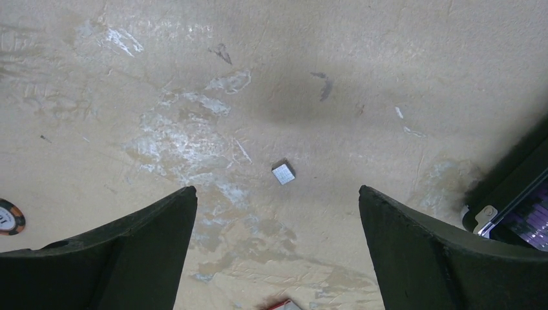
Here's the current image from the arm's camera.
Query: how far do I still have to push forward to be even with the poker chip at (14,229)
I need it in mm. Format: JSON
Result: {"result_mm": 45}
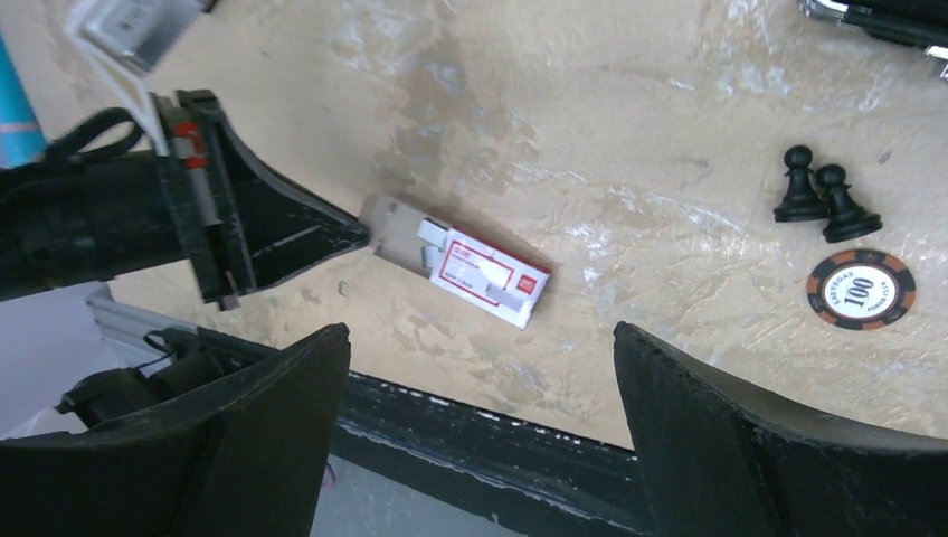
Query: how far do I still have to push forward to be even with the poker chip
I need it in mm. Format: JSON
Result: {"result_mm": 64}
